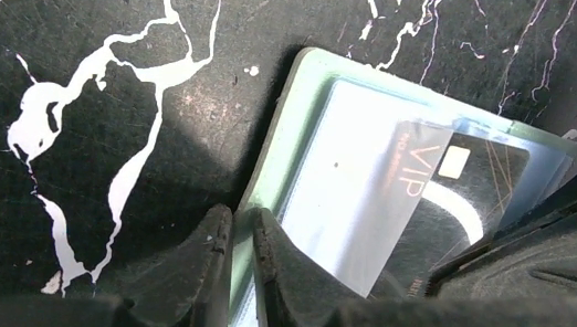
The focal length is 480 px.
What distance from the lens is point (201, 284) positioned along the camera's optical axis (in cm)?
8.4

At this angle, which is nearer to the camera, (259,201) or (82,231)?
(82,231)

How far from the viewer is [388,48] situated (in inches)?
6.01

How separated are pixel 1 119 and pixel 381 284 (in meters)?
0.148

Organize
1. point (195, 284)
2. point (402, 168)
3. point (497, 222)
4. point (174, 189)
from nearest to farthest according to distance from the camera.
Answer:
point (195, 284)
point (174, 189)
point (402, 168)
point (497, 222)

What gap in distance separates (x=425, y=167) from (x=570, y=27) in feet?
0.263

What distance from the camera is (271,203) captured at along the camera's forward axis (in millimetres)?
154

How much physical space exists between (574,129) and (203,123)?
17.6 cm

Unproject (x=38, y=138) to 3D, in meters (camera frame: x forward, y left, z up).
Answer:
(0.113, 0.062, 0.006)

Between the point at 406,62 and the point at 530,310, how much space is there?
0.437ft

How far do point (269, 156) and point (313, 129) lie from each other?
0.65 inches

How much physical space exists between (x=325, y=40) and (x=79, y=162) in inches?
3.03

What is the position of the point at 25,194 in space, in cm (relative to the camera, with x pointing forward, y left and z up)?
(11.7, 6.7, -0.8)

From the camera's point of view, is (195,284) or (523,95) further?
(523,95)

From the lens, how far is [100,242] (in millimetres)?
133

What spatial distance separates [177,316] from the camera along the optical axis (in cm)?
6.5

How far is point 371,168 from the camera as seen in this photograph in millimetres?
169

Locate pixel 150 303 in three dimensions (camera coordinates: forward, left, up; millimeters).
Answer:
(74, 22, -22)

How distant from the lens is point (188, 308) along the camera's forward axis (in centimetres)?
7.0

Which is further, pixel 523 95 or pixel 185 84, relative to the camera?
pixel 523 95

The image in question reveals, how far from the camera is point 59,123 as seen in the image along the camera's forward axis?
11.3 cm

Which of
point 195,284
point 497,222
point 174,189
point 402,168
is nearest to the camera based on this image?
point 195,284

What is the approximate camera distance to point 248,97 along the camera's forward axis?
136 mm
